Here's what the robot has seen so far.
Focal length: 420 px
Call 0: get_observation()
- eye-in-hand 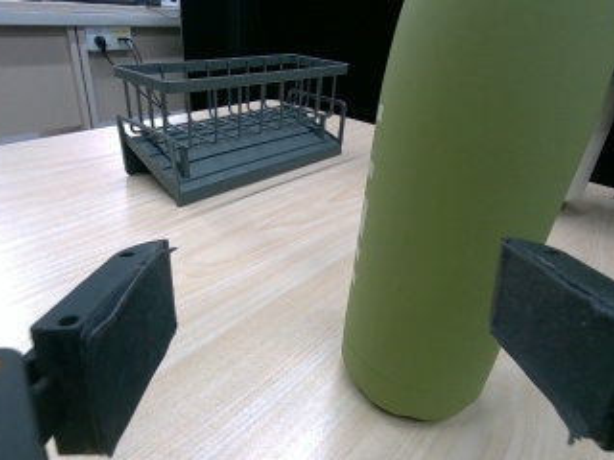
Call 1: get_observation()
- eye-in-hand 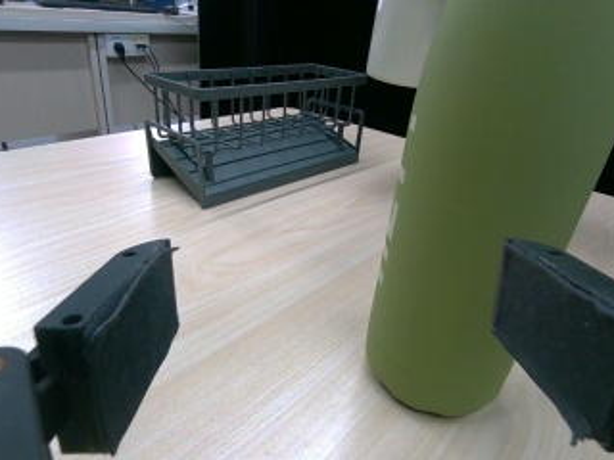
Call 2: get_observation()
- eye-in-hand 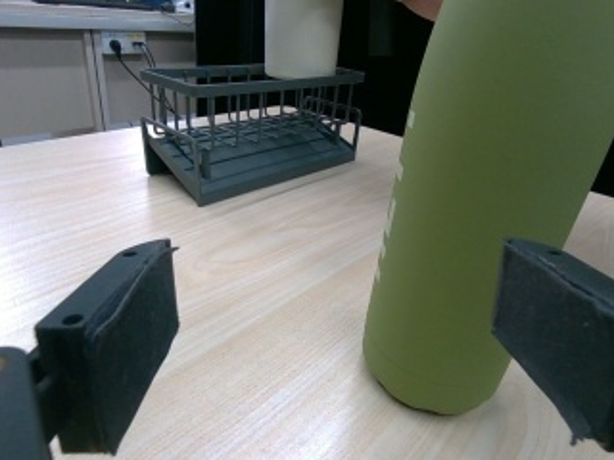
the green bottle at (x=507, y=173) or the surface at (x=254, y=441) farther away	The surface at (x=254, y=441).
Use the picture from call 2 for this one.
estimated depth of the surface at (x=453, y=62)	13.3 cm.
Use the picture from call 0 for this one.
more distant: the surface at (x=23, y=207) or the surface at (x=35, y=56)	The surface at (x=35, y=56).
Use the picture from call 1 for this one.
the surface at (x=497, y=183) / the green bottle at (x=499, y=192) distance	0.3 cm.
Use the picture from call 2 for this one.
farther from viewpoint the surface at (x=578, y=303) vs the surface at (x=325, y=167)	The surface at (x=325, y=167).
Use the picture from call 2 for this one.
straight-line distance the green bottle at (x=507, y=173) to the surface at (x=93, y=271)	24.5 cm.
